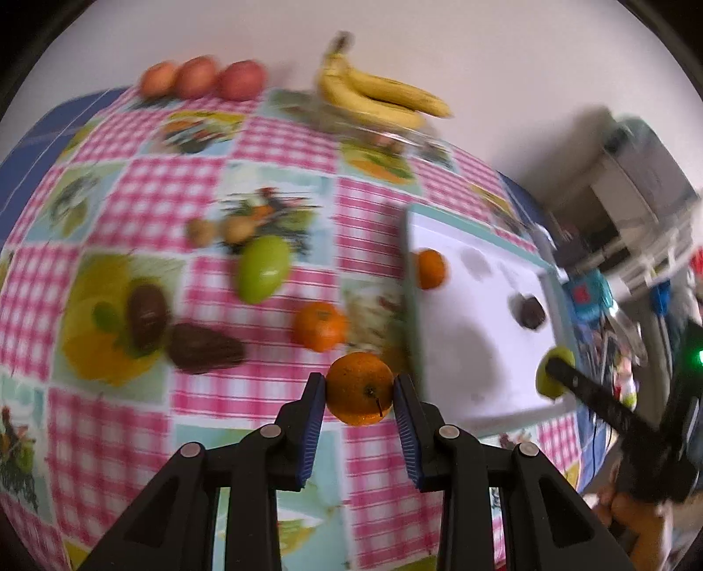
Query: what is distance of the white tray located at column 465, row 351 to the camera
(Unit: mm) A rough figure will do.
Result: Approximately 248 mm.
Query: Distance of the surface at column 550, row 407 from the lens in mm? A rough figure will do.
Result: Approximately 273 mm.
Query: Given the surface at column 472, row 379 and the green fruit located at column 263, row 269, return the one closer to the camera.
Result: The green fruit located at column 263, row 269.
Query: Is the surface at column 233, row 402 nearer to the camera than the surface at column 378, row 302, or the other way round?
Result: The surface at column 233, row 402.
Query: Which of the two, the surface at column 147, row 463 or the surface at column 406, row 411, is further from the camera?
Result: The surface at column 147, row 463.
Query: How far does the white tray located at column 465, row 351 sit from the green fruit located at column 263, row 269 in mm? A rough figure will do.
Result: Approximately 198 mm.
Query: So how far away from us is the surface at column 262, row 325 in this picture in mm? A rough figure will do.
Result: Approximately 190 mm.
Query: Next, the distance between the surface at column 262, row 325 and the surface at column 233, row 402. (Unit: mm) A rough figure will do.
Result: Approximately 61 mm.
